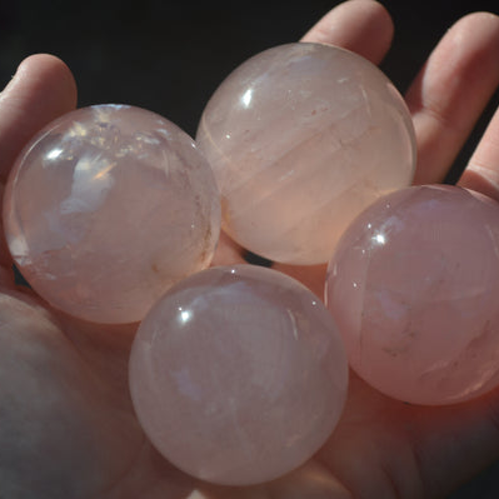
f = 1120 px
Checking: how far is the pale pink sphere at <435, 295> from my camera right now?
1: 0.12 metres 2: 0.24 metres 3: 0.50 metres
2
Width of the translucent pink sphere at <304, 148> please.
1: 0.02 metres 2: 0.05 metres 3: 0.03 metres
2
how far is the translucent pink sphere at <304, 148> from the pale pink sphere at <435, 295> in real life
Answer in metres.
0.05 metres
